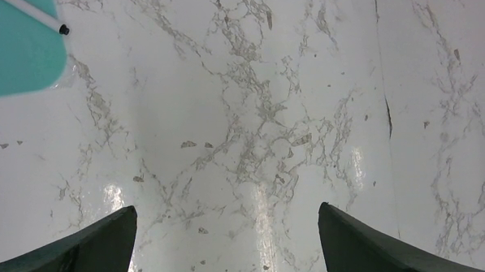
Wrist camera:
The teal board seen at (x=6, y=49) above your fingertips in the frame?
yes
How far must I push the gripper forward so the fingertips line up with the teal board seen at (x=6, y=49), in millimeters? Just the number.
194
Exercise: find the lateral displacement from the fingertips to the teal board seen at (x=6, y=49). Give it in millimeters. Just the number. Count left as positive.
206
